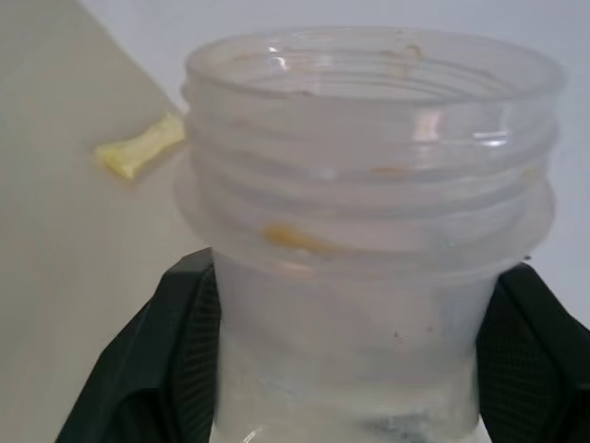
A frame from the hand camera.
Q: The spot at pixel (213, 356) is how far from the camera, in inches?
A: 2.9 inches, roughly.
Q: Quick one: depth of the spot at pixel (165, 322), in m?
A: It's 0.064 meters away.
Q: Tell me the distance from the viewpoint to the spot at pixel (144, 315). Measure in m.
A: Depth: 0.067 meters.
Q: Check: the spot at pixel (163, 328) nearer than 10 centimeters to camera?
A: Yep.
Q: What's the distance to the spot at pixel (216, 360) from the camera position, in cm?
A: 7.5 centimeters or so.
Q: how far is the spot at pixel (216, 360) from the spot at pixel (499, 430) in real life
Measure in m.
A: roughly 0.051 meters
